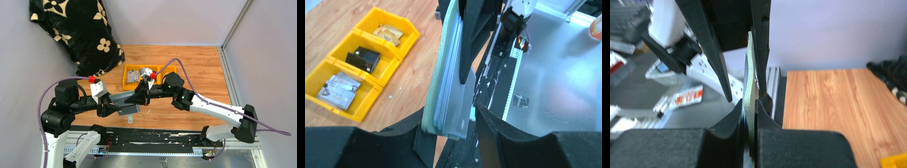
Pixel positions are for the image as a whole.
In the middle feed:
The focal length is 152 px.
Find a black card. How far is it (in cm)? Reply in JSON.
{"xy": [362, 59], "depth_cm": 49.2}
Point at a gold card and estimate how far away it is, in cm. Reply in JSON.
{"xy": [389, 32], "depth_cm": 57.0}
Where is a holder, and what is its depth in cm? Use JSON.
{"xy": [445, 80], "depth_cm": 10.3}
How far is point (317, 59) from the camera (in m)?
0.516
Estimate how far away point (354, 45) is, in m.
0.509
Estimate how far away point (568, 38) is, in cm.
67.2
